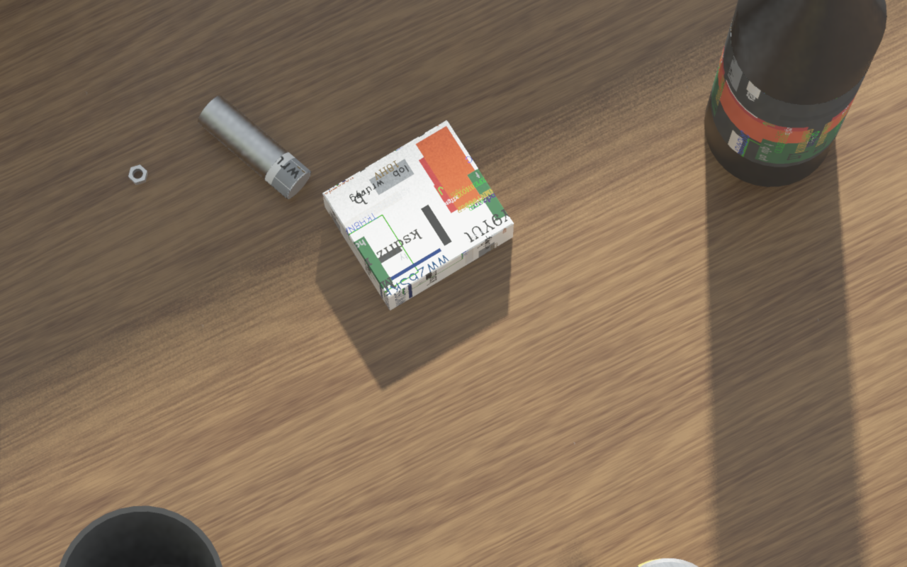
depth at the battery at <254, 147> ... 1.43 m.
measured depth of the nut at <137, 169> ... 1.44 m.
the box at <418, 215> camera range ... 1.41 m.
